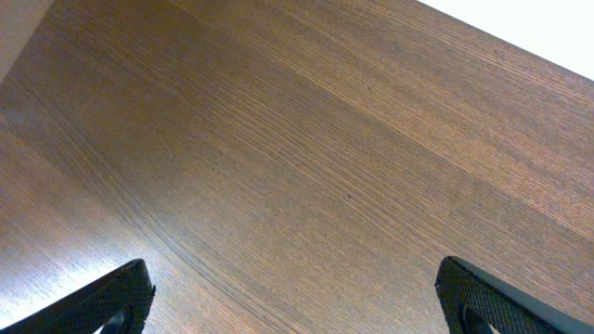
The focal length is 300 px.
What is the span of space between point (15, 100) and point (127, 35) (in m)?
0.198

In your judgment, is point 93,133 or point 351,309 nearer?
point 351,309

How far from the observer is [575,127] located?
12.36 inches

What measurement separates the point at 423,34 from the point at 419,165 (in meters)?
0.156

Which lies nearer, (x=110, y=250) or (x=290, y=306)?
(x=290, y=306)

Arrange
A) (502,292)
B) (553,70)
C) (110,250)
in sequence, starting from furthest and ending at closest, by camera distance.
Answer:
(110,250)
(553,70)
(502,292)

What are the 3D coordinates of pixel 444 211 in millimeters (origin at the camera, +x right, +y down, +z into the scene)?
(159, 48, 326)

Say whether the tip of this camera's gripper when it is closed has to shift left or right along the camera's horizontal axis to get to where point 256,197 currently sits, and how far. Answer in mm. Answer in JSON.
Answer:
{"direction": "left", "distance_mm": 49}

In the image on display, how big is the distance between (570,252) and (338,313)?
0.244 meters

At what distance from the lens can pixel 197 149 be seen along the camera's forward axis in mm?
383

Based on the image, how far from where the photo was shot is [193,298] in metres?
0.360

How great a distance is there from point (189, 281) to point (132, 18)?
37.2 centimetres

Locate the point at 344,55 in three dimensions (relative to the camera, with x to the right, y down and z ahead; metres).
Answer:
(0.057, -0.137, 0.366)

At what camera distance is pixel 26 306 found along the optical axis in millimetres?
396

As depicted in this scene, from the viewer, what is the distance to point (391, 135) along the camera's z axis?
345 millimetres

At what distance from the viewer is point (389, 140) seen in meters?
0.345

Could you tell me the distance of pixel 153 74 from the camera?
40.7cm

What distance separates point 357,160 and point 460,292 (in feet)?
0.884

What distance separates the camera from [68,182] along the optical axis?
0.409 m

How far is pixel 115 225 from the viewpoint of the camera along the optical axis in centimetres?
38.9

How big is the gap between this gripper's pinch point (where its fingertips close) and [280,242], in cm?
26.2

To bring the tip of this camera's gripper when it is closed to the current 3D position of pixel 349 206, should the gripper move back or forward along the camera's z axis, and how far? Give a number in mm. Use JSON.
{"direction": "forward", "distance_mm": 248}

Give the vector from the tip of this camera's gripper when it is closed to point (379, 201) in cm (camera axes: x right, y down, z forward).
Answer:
(9.2, 0.5, 24.3)

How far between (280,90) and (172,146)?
158 mm

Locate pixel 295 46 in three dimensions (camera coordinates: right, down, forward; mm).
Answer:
(-3, -152, 378)

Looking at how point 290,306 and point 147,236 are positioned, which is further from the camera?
point 147,236

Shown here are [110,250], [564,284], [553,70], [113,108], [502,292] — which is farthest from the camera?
[113,108]
